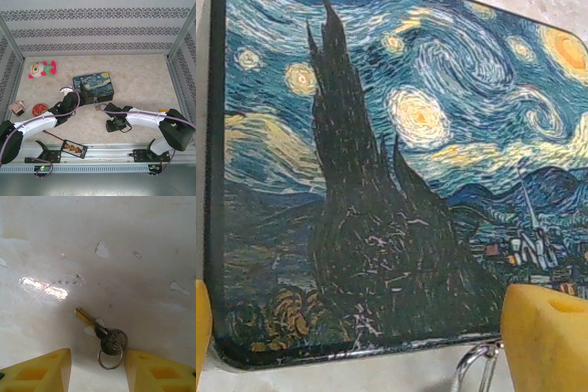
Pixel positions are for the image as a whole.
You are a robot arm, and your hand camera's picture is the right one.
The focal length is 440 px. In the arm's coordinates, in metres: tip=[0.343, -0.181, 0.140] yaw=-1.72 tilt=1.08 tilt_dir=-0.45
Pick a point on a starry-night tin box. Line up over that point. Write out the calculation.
Starry-night tin box: pixel (427, 132)
Where the gripper would land: (287, 329)
Error right in the picture: about 0.054 m
Error up in the picture: about 0.082 m
Picture right, in the arm's axes = (cos(yaw), sin(yaw)) = (cos(-1.72), sin(-1.72)) = (-0.149, -0.989)
Picture up, in the arm's axes = (-sin(yaw), cos(yaw)) = (0.989, -0.149)
Move = error right * picture right + error up * picture up = 0.054 * (-0.149, -0.989) + 0.082 * (0.989, -0.149) = (0.073, -0.066) m
Target = tip + move = (0.343, -0.181) + (0.073, -0.066) = (0.416, -0.247) m
Length of the move = sqrt(0.073^2 + (-0.066)^2) = 0.098 m
Lined up before moving (within 0.02 m)? 0.098 >= 0.02, so no
